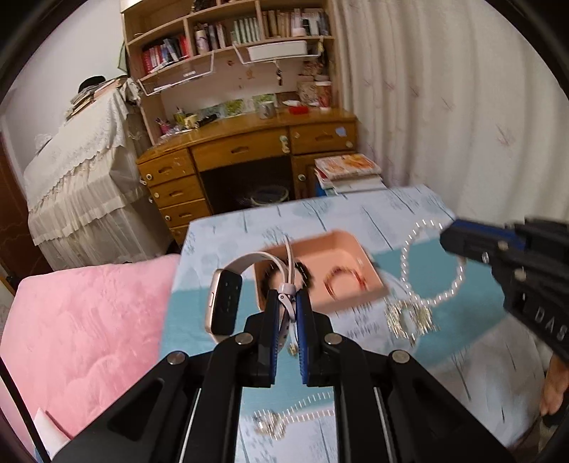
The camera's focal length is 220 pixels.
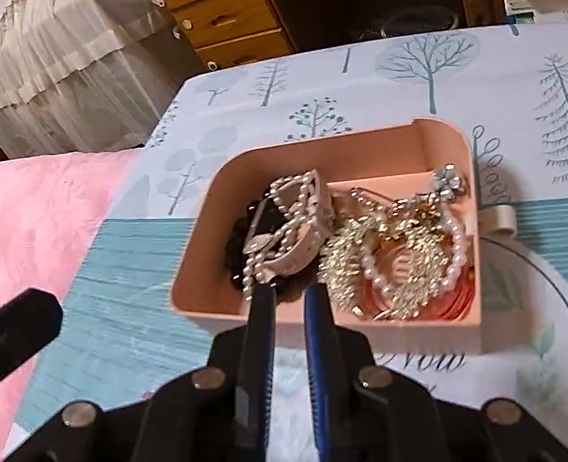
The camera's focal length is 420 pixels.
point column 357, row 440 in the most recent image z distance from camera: 7.3 centimetres.
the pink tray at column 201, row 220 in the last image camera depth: 28.0 centimetres.
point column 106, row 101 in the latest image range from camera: 142.0 centimetres.
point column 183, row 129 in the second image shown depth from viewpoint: 44.3 centimetres.
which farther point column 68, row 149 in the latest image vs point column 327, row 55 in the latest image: Point column 68, row 149 in the latest image.
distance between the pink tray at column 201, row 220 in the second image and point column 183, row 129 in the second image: 20.1 centimetres.
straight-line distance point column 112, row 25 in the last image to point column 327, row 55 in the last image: 100.4 centimetres.
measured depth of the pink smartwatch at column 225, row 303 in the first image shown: 13.7 centimetres.
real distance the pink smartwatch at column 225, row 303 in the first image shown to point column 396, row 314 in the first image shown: 27.5 centimetres.
